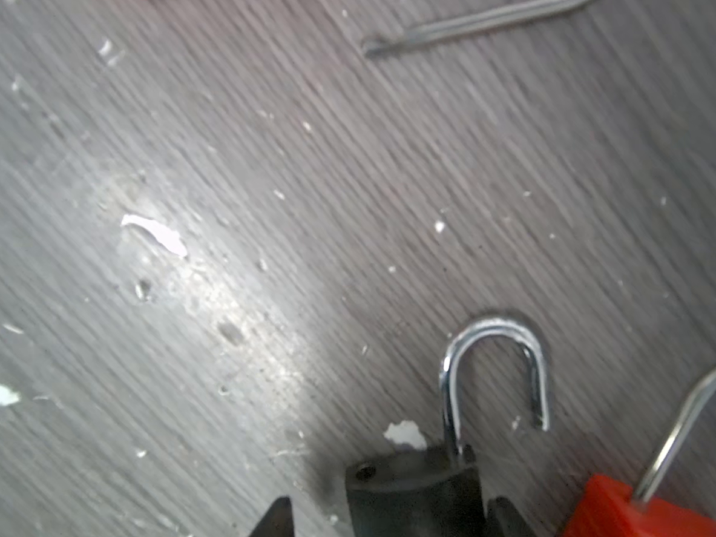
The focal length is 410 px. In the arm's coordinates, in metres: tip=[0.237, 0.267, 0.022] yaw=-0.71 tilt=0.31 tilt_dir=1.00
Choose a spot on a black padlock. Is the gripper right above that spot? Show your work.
Black padlock: pixel (414, 522)
Spot straight below the gripper: (389, 516)
Error right in the image ~ 0.006 m
Error up in the image ~ 0.000 m
Image right, in the arm's axes = (cos(yaw), sin(yaw)) = (cos(-0.71), sin(-0.71)) = (0.758, -0.652)
Image up, in the arm's axes = (-sin(yaw), cos(yaw)) = (0.652, 0.758)
Move = error right * image right + error up * image up = 0.006 * (0.758, -0.652) + 0.000 * (0.652, 0.758) = (0.005, -0.004) m
New position = tip + move = (0.237, 0.267) + (0.005, -0.004) = (0.242, 0.263) m
Distance to move = sqrt(0.005**2 + (-0.004)**2) = 0.006 m
Lined up (within 0.02 m)? 0.006 < 0.02, so yes
